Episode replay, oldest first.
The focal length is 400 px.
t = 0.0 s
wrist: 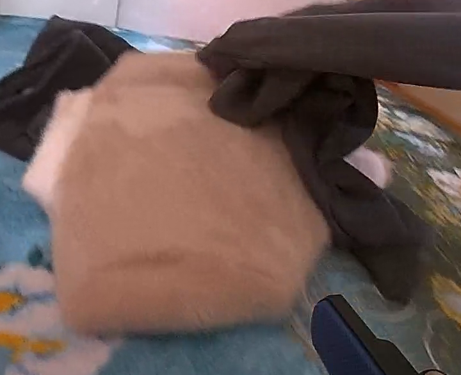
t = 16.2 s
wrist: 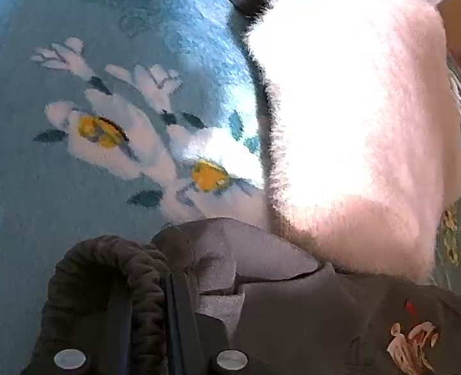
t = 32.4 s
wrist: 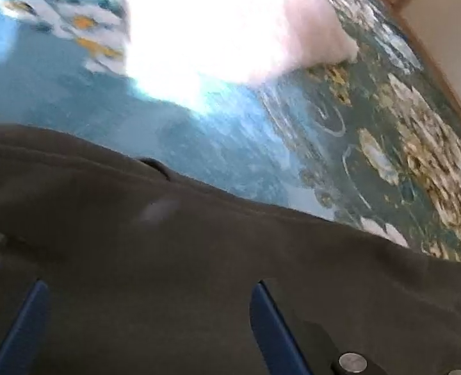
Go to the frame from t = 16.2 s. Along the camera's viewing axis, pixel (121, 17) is 22.7 cm out.
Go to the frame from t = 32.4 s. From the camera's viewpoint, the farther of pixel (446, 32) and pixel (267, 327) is pixel (446, 32).
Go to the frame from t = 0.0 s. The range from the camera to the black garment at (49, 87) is 38.2 cm.
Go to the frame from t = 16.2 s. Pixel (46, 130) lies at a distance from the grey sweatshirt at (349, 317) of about 20.2 cm.
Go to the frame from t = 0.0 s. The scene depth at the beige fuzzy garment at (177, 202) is 26.5 cm.
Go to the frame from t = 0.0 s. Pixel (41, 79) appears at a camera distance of 39.0 cm.
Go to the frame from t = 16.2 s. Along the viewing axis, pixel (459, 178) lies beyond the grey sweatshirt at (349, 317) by 20.0 cm.
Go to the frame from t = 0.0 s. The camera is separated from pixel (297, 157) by 35.8 cm.
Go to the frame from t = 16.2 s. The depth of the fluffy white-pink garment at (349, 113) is 24.6 cm.
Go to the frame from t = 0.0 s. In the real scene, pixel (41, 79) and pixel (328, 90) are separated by 30.5 cm, point to point.
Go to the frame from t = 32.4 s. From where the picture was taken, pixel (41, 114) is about 24.1 cm away.
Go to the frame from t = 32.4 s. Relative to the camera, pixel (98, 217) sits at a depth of 16.9 cm.
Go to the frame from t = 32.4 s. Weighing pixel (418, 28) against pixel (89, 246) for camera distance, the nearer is pixel (89, 246).
